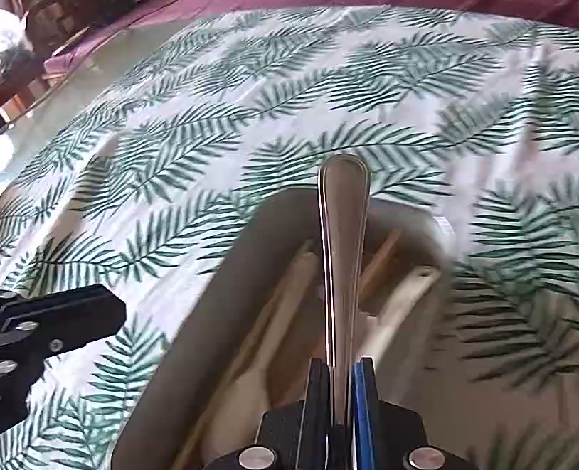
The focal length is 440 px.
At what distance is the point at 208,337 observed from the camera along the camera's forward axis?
247 mm

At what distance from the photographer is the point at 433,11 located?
1.741ft

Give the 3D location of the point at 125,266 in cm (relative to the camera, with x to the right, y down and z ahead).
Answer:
(-14.0, 2.5, 35.6)

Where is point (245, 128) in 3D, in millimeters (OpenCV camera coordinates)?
(-46, -109, 440)

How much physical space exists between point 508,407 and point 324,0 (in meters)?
1.015

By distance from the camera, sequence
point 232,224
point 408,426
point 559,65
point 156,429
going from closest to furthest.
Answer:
point 408,426 < point 156,429 < point 232,224 < point 559,65

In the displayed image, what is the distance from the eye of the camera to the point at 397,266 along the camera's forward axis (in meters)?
0.263

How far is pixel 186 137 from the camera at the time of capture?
46.0 centimetres

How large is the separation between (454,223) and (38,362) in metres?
0.264

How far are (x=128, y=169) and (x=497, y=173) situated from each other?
1.204ft

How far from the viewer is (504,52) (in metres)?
0.427

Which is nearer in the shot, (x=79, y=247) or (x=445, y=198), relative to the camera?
(x=445, y=198)

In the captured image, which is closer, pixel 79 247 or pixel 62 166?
pixel 79 247

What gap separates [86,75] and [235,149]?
0.532 m

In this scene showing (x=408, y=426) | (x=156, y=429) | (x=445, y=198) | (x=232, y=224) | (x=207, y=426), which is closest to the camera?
(x=408, y=426)

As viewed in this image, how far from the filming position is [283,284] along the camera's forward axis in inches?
11.50

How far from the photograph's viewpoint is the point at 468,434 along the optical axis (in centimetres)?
19.9

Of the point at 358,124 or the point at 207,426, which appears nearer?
the point at 207,426

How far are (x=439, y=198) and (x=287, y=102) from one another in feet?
0.704

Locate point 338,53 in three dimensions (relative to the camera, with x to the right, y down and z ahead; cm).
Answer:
(5.6, -22.2, 50.2)

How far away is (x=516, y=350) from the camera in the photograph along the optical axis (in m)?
0.220

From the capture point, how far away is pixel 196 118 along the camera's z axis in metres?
0.485

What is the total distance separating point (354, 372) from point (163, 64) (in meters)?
0.653
